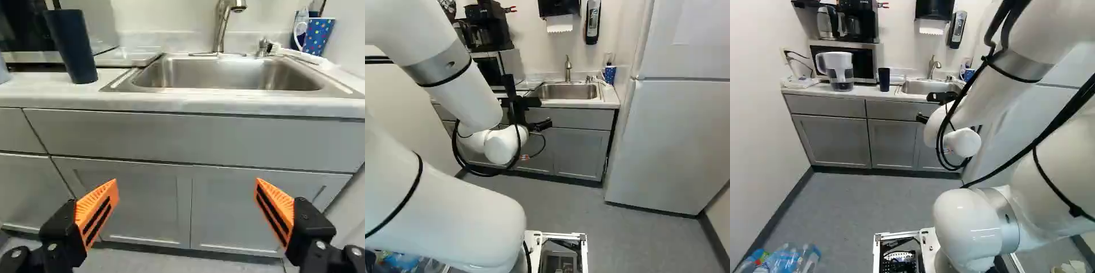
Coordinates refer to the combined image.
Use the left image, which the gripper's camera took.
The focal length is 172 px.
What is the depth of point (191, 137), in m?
0.421
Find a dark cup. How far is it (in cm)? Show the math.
Location: (73, 45)
Endpoints: (57, 49), (89, 41)
Size in pixels = sqrt((89 - 57)**2 + (49 - 41)**2) = 33 px
True size ~ 7.5 cm
Distance = focal length * true size / size in pixels = 172 * 7.5 / 33 = 39.1 cm
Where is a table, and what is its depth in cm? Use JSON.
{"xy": [236, 102], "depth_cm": 36.6}
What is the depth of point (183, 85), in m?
0.765
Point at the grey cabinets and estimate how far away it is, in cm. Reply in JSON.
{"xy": [145, 196], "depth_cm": 56.5}
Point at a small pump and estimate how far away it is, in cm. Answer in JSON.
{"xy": [263, 46], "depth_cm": 69.6}
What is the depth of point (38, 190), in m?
0.595
